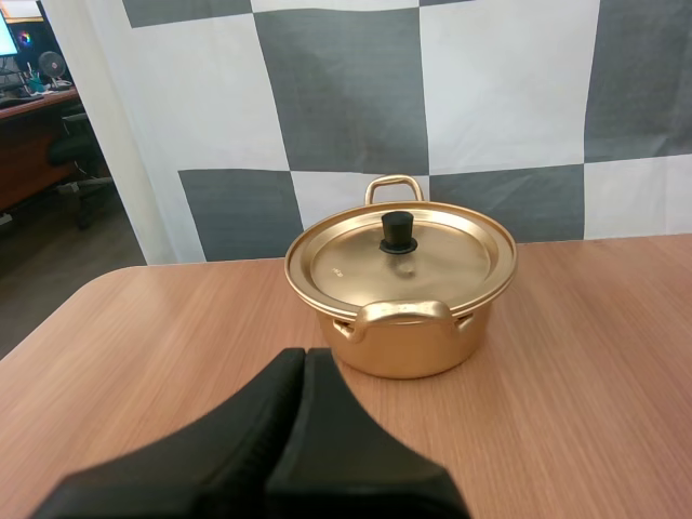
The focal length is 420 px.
Please tell me the depth of the spot at pixel [594, 314] as seen from the camera. Round it. Say it as you would aloud.
=> Thirty-four centimetres.
Along the viewing direction, how far away is the spot at pixel [13, 156]? Round it. Say it as you would aloud.
=> Two hundred seventy-eight centimetres.
How far away from the viewer does the spot at pixel [403, 251] sit? Round it. Say it as you would aloud.
=> Thirty-one centimetres.
What's the camera's distance to the spot at pixel [667, 114]? Round it. Say it as you would aloud.
=> Forty centimetres.
closer one? the spot at pixel [590, 252] / the spot at pixel [451, 423]
=> The spot at pixel [451, 423].
How far do you reckon the spot at pixel [13, 156] is from the spot at pixel [451, 423]? Round it. Say it as you would aloud.
=> Three hundred fifty-two centimetres.
Based on this photo, what's the distance between the spot at pixel [462, 132] and the spot at pixel [667, 114]? Round it. Say it as you would aloud.
=> Nineteen centimetres.
